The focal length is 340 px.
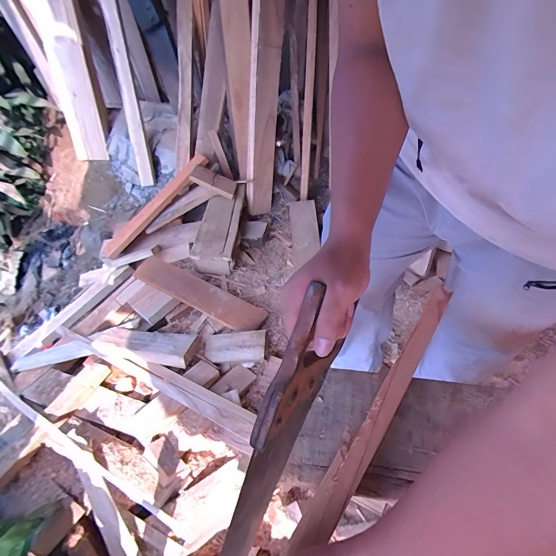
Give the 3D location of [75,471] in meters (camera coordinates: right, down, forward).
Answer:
(-0.558, 0.532, 0.949)

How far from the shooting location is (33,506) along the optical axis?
87.1cm

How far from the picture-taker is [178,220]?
160.0 centimetres

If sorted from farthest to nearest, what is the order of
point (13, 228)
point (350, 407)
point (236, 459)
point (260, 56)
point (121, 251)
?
1. point (13, 228)
2. point (121, 251)
3. point (260, 56)
4. point (236, 459)
5. point (350, 407)

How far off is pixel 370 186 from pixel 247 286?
1.041 m

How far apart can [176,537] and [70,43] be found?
2219 millimetres

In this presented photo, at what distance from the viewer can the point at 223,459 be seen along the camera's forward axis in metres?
0.980

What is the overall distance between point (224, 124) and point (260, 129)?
35.0cm

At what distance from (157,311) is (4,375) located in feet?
2.160

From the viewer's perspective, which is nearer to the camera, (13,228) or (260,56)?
(260,56)

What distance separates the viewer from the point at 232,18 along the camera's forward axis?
126.5 centimetres

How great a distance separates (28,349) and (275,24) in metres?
1.689

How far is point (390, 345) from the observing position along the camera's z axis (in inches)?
46.27

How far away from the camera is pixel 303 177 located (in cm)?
159.4

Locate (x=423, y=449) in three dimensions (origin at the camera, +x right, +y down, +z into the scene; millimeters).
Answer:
(189, 222, 440)

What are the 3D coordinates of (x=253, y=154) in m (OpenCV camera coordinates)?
(-0.111, -0.565, 1.516)

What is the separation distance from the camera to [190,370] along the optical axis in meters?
1.138

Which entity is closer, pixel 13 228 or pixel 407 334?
pixel 407 334

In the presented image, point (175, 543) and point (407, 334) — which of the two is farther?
point (407, 334)

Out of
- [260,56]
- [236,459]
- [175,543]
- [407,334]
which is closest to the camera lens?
[175,543]

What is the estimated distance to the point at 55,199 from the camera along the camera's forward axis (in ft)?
6.891

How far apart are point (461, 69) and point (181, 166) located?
1705mm

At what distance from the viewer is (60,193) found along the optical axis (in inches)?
81.88
